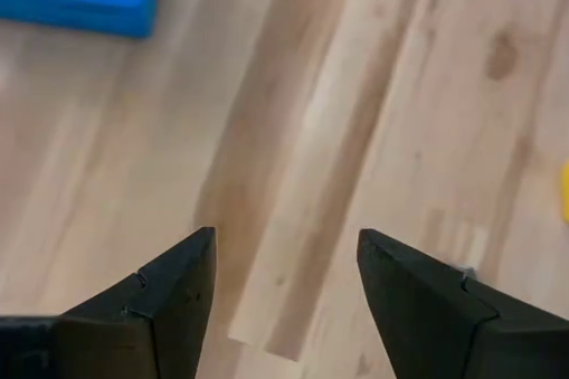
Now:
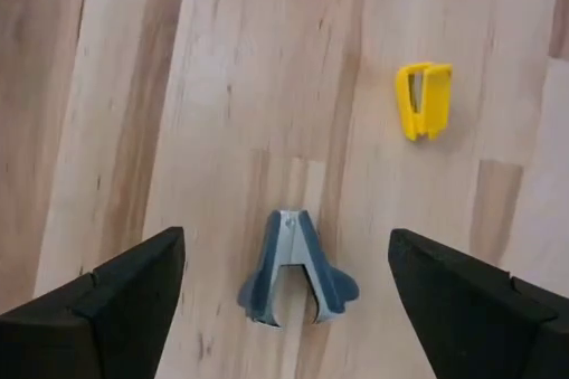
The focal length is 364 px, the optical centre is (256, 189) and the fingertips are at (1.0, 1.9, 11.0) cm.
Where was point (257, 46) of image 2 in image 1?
[445, 125]
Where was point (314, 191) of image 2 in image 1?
[477, 252]
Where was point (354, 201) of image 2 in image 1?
[512, 268]
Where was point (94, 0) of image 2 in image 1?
[326, 73]
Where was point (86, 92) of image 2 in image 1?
[309, 141]
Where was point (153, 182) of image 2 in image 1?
[347, 220]
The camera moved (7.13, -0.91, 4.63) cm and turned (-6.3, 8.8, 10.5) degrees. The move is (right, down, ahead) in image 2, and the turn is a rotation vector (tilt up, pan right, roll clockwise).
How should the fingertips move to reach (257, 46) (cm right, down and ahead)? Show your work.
Same point in image 1: (445, 125)
Lens distortion: small
With the camera's turn undone = (445, 125) rotated by (6.3, -8.8, -10.5) degrees = (366, 61)
Parallax in x = 366 - 257 = 109 px
Pixels from centre = 366 - 256 = 110 px
Depth = (focal length × move right - pixels from centre × move ahead) / parallax = (364 × 7.13 - 110 × 4.63) / 109 = (2595.32 - 509.3) / 109 = 2086.02 / 109 = 19.1 cm
Right of the camera = (x - centre x) × depth / focal length = (257 - 256) × 19.1 / 364 = 0.1 cm
Down from the camera = (y - centre y) × depth / focal length = (46 - 189) × 19.1 / 364 = -7.5 cm
From the fingertips = (right, down, depth) - fingertips = (0.1, -7.5, 19.1) - (1.0, 1.9, 11.0) = (-0.9, -9.4, 8.1) cm
Between the fingers? no
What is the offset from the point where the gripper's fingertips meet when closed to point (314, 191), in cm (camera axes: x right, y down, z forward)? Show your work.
Same point in image 1: (477, 252)
Lens distortion: small
With the camera's turn undone = (477, 252) rotated by (6.3, -8.8, -10.5) degrees = (409, 175)
Parallax in x = 409 - 314 = 95 px
Pixels from centre = 409 - 256 = 153 px
Depth = (focal length × move right - pixels from centre × move ahead) / parallax = (364 × 7.13 - 153 × 4.63) / 95 = (2595.32 - 708.39) / 95 = 1886.93 / 95 = 19.9 cm
Right of the camera = (x - centre x) × depth / focal length = (314 - 256) × 19.9 / 364 = 3.2 cm
Down from the camera = (y - centre y) × depth / focal length = (191 - 189) × 19.9 / 364 = 0.1 cm
From the fingertips = (right, down, depth) - fingertips = (3.2, 0.1, 19.9) - (1.0, 1.9, 11.0) = (2.2, -1.8, 8.9) cm
Between the fingers? no
